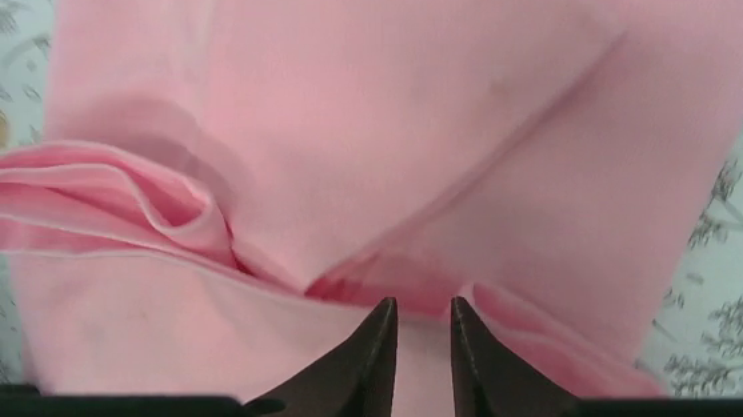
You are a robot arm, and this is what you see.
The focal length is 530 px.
What's the sideways correction so the jaws line up with the pink cloth @ (312, 115)?
=> Probably 0.037 meters to the left.
if the hand moves 0.03 meters straight ahead, does it still fall short of the pink cloth @ (312, 115)
=> yes
